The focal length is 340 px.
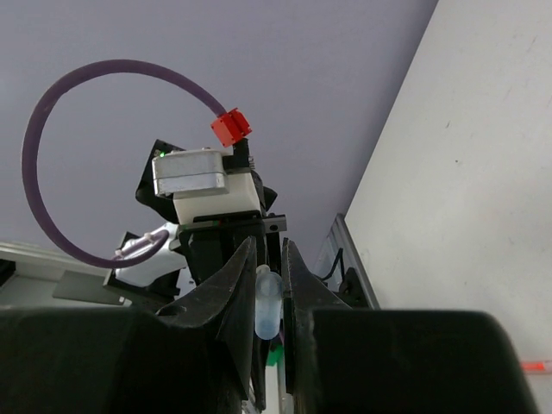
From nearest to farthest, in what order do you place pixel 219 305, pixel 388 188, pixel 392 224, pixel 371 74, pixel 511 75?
1. pixel 219 305
2. pixel 511 75
3. pixel 392 224
4. pixel 388 188
5. pixel 371 74

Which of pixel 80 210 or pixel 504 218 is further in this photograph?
pixel 80 210

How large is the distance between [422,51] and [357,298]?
490 mm

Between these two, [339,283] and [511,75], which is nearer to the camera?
[511,75]

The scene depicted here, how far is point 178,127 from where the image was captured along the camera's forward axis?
748 millimetres

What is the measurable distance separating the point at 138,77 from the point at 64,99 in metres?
0.17

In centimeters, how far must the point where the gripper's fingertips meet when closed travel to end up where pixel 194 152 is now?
8.7

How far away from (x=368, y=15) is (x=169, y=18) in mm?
391

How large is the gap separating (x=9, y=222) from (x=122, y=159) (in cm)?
34.9

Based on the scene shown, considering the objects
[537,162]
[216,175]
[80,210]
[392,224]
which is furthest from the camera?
[80,210]

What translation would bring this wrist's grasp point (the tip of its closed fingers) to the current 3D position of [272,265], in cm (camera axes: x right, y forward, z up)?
(-0.3, 12.8, -3.0)

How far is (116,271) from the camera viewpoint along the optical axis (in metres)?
0.50

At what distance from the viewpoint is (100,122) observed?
731 mm

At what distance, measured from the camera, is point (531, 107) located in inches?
14.58

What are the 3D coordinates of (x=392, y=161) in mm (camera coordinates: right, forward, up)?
(214, 664, 86)

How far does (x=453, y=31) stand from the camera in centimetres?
55.5

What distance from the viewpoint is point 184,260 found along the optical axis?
42.1cm

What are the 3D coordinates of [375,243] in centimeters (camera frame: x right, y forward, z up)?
(18.0, 65.9, -7.4)

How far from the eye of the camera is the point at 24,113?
715 millimetres

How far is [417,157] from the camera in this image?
1.894ft

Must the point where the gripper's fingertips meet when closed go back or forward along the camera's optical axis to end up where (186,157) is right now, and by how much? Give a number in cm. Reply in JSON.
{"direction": "forward", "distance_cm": 5.2}

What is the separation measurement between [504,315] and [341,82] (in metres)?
0.55

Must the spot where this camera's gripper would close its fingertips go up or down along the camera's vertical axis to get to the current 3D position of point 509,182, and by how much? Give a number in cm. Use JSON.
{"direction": "up", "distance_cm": 4.4}

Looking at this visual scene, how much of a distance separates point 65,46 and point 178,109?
240mm

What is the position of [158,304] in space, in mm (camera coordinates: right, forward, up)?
(-203, 551, -161)

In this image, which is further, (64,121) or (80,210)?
(80,210)

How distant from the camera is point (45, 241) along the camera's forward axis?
861mm
